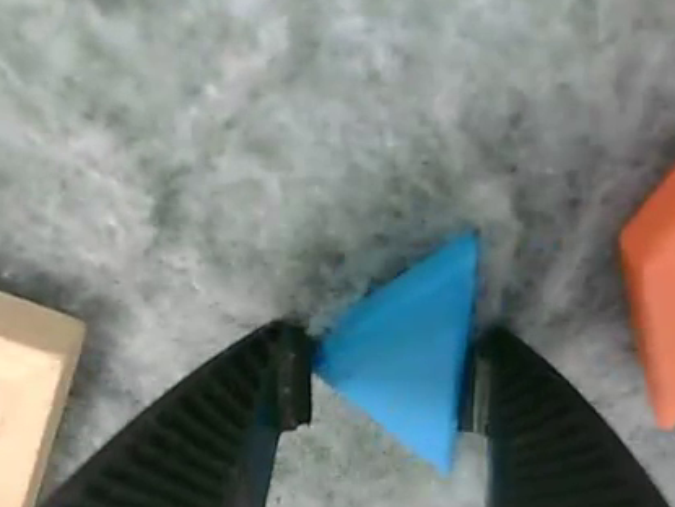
Can you see whether the spot at pixel 57,415 or the spot at pixel 191,173 is farther from the camera?
the spot at pixel 57,415
If I'm looking through this camera, how far away is the spot at pixel 347,164?
100 millimetres
Is the separation between the spot at pixel 430,379 and the camera under 60 millimetres? True or false?
false
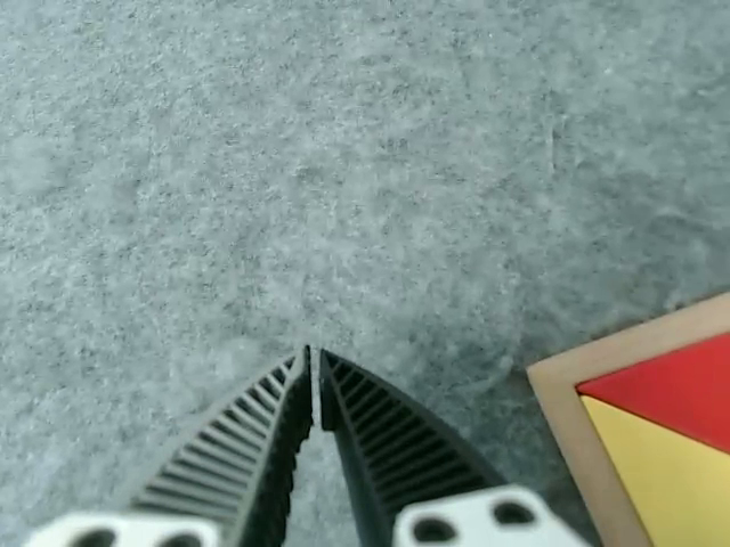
Can you see whether the spot at pixel 643,329 or the spot at pixel 424,120 is farther from the camera?
the spot at pixel 424,120
If I'm looking through this camera, how far away is the spot at pixel 39,373?
195 millimetres
Is the separation between the spot at pixel 704,522 and the camera under 200 millimetres? True or false?
true
